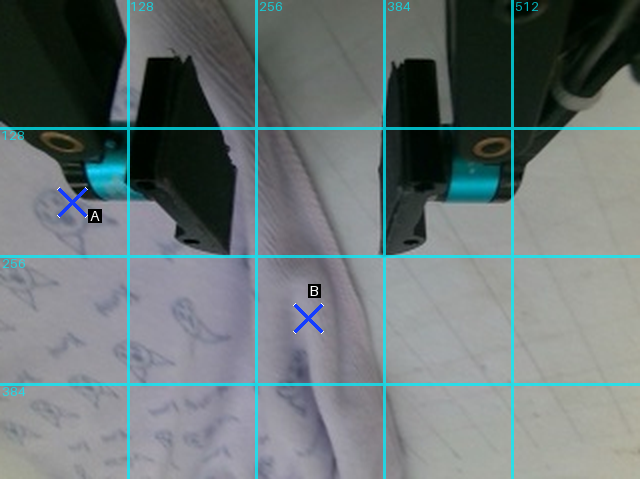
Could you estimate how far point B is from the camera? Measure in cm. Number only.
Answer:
16
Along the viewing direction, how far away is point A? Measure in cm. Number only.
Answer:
16
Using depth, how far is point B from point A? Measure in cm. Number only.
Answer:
10
